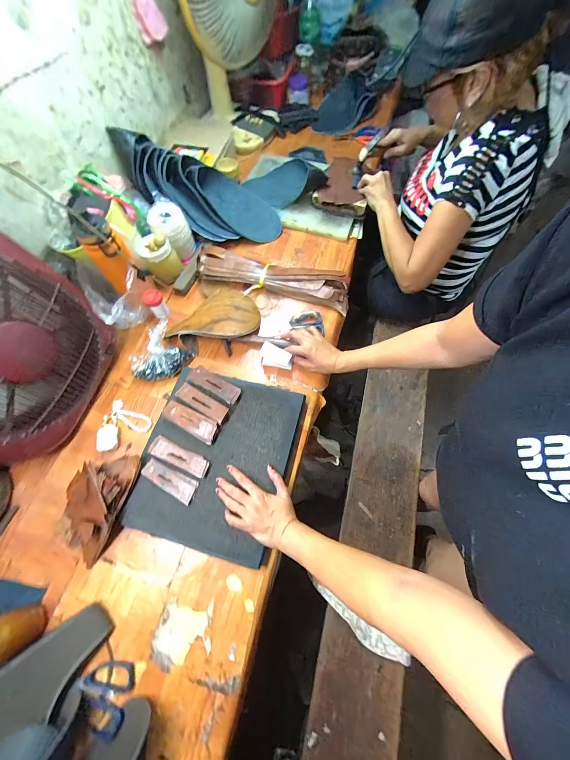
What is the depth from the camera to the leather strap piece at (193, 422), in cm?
57.6
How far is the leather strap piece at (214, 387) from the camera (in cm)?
61.0
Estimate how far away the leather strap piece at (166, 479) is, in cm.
54.1
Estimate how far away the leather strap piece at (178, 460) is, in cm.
55.1
